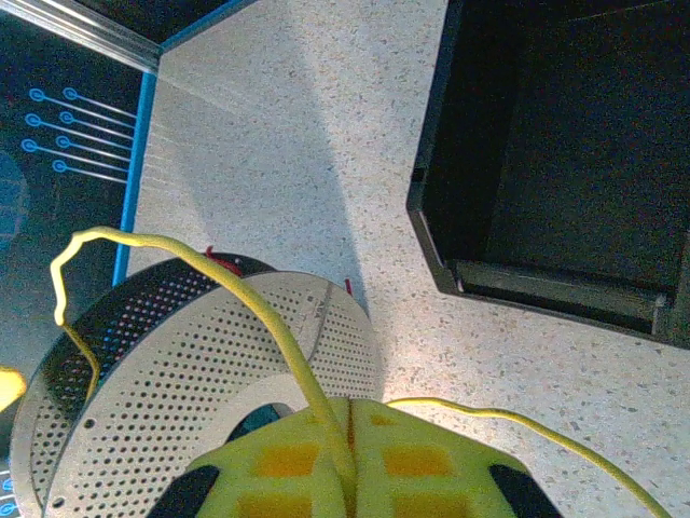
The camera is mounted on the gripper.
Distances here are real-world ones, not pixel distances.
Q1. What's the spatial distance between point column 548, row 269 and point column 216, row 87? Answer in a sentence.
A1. The estimated distance from point column 216, row 87 to point column 548, row 269 is 0.446 m.

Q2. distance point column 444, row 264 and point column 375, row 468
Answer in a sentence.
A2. Point column 444, row 264 and point column 375, row 468 sit about 0.174 m from each other.

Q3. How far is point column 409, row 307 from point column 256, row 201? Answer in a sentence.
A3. The straight-line distance between point column 409, row 307 and point column 256, row 201 is 0.213 m.

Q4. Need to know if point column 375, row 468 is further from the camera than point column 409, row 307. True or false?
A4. False

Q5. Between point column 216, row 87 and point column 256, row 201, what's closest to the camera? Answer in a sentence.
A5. Between point column 216, row 87 and point column 256, row 201, the one closer to the camera is point column 256, row 201.

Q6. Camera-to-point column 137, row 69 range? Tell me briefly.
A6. The scene depth at point column 137, row 69 is 0.691 m.

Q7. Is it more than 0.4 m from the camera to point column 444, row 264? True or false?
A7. False

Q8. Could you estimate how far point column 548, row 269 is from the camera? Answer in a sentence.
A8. From the viewpoint of this photo, point column 548, row 269 is 0.234 m away.

